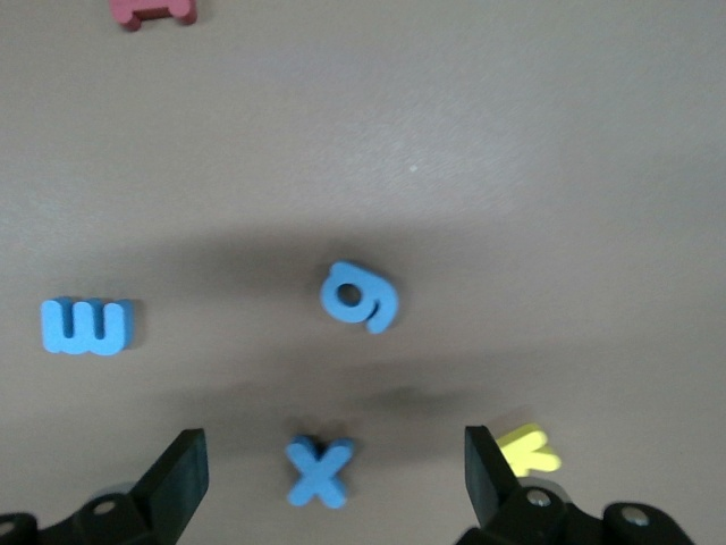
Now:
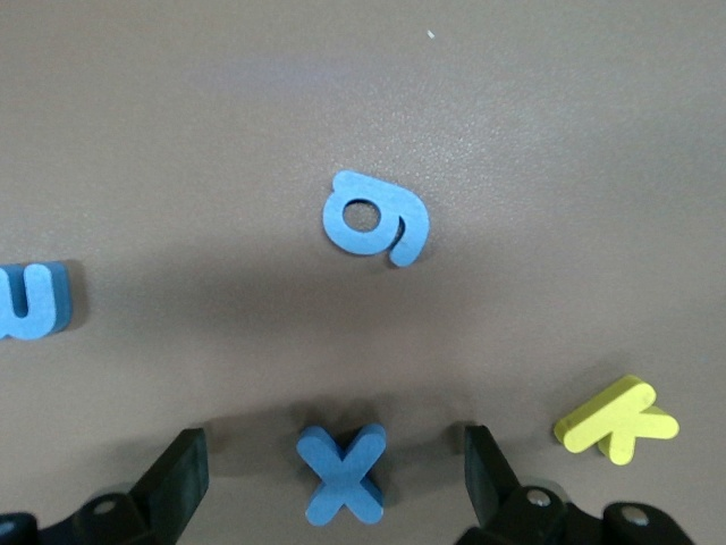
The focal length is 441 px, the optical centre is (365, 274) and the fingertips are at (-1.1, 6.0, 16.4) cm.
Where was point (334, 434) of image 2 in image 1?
[314, 442]
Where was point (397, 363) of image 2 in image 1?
[365, 398]
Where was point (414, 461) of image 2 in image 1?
[370, 467]
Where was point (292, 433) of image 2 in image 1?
[282, 438]
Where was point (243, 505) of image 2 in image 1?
[241, 485]
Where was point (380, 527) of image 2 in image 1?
[341, 511]
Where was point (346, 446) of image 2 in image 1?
[322, 452]
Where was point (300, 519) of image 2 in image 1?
[283, 500]
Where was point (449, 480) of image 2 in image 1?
[395, 483]
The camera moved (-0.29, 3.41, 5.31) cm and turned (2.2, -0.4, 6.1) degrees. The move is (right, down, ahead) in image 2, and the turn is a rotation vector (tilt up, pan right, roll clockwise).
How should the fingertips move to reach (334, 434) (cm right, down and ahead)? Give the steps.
Match in image 1: (314, 442)
Lens distortion: small
Corrected for the turn = (314, 442) rotated by (-2.2, 0.4, -6.1) degrees = (336, 466)
Parallax in y = 466 - 434 = 32 px
Pixels from centre = 466 - 274 = 192 px
Depth = (focal length * move down - pixels from centre * move ahead) / parallax = (441 * 3.41 - 192 * 5.31) / 32 = (1503.81 - 1019.52) / 32 = 484.29 / 32 = 15.1 cm
Right of the camera = (x - centre x) * depth / focal length = (334 - 365) * 15.1 / 441 = -1.1 cm
Down from the camera = (y - centre y) * depth / focal length = (434 - 274) * 15.1 / 441 = 5.5 cm
From the fingertips = (right, down, depth) - fingertips = (-1.1, 5.5, 15.1) - (-1.1, 6.0, 16.4) = (0.0, -0.5, -1.3) cm
If I closed now, would that point be between the fingertips? yes
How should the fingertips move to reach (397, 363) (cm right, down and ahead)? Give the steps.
Match in image 1: (365, 398)
Lens distortion: small
Corrected for the turn = (365, 398) rotated by (-2.2, 0.4, -6.1) degrees = (382, 416)
Parallax in y = 416 - 363 = 53 px
Pixels from centre = 416 - 274 = 142 px
Depth = (focal length * move down - pixels from centre * move ahead) / parallax = (441 * 3.41 - 142 * 5.31) / 53 = (1503.81 - 754.02) / 53 = 749.79 / 53 = 14.1 cm
Right of the camera = (x - centre x) * depth / focal length = (397 - 365) * 14.1 / 441 = 1.0 cm
Down from the camera = (y - centre y) * depth / focal length = (363 - 274) * 14.1 / 441 = 2.8 cm
From the fingertips = (right, down, depth) - fingertips = (1.0, 2.8, 14.1) - (-1.1, 6.0, 16.4) = (2.1, -3.2, -2.3) cm
If I closed now, would that point be between the fingertips? no
